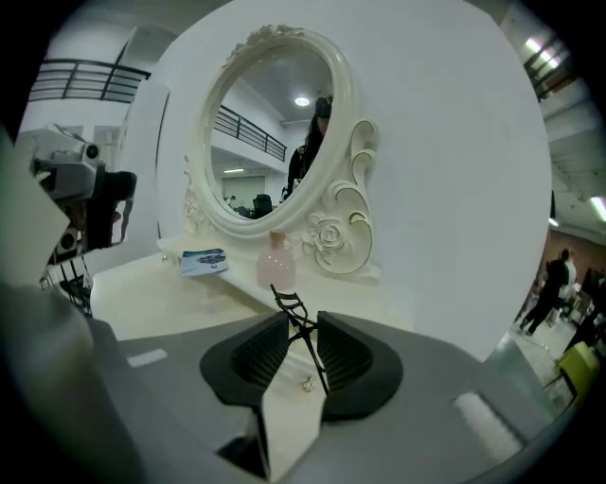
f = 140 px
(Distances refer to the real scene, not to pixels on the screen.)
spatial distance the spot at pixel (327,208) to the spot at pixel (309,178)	0.071 metres
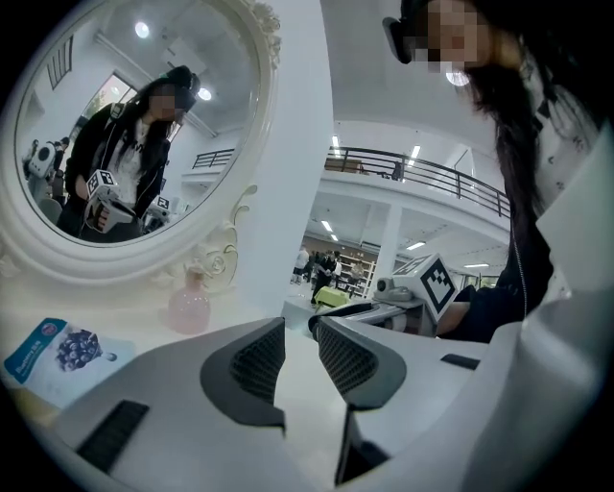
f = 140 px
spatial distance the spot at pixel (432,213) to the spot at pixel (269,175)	2.824 metres
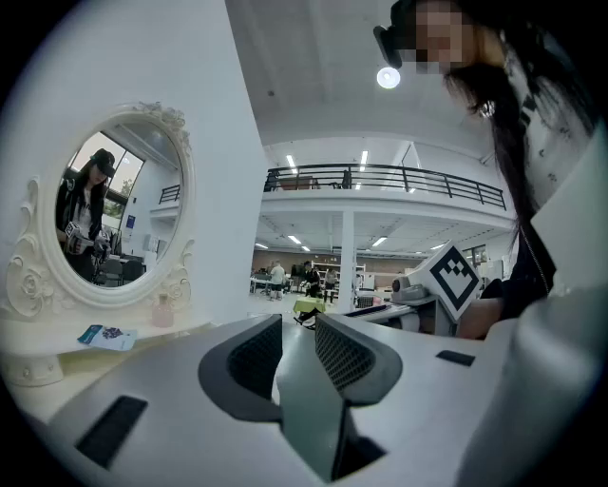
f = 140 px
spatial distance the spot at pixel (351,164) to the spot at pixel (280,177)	1.804 metres
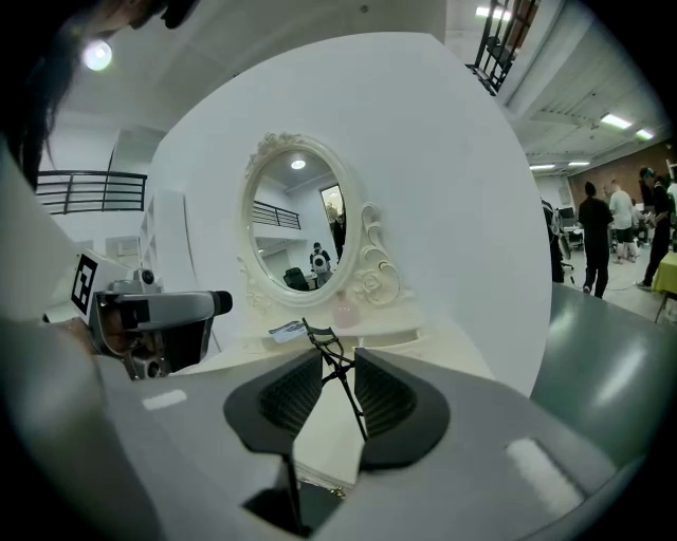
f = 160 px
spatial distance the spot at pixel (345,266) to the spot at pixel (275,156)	0.518 metres
